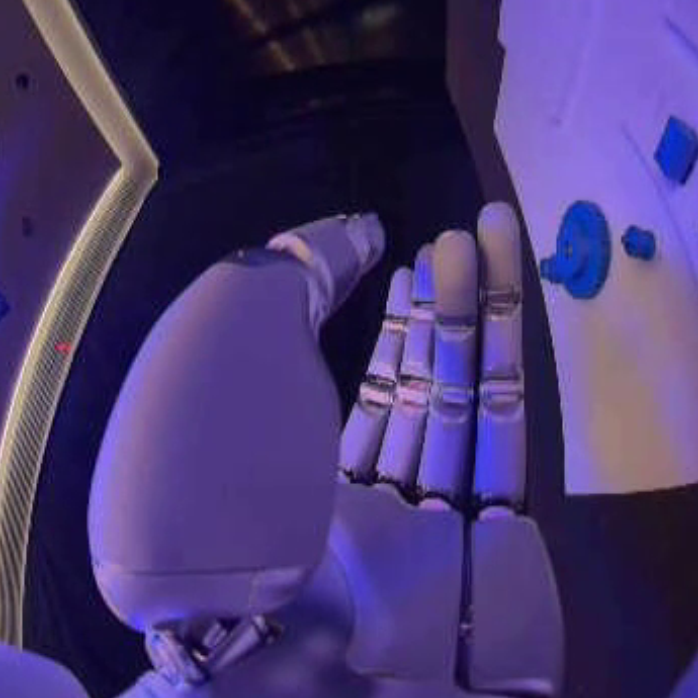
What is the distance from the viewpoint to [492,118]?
32.3 centimetres

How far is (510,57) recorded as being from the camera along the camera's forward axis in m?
0.210

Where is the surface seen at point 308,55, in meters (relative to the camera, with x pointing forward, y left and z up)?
(0.944, 0.154, 1.054)

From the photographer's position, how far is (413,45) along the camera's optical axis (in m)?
0.866

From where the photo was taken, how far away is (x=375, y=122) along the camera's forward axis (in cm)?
103.9

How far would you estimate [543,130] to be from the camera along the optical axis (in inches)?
7.42

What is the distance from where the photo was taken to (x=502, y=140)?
0.301 m

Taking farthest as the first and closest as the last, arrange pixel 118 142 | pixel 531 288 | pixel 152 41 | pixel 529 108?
1. pixel 118 142
2. pixel 152 41
3. pixel 531 288
4. pixel 529 108

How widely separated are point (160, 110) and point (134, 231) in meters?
0.618

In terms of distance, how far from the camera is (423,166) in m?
0.927

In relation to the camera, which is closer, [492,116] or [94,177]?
[492,116]

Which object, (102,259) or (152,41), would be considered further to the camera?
(102,259)

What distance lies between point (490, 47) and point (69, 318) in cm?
186.2

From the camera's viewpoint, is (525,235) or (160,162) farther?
(160,162)

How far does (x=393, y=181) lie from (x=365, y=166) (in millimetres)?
130

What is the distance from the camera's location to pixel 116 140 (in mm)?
1090

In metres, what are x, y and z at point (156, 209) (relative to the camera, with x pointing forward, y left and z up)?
(1.210, 1.068, 0.619)

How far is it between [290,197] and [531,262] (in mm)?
941

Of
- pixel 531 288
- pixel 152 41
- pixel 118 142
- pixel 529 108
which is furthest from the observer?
pixel 118 142

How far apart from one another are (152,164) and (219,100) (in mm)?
625

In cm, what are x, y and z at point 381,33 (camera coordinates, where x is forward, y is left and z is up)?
(84.5, -17.0, 104.5)

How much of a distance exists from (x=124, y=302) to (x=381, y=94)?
1.492m

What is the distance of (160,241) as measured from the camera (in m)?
1.116
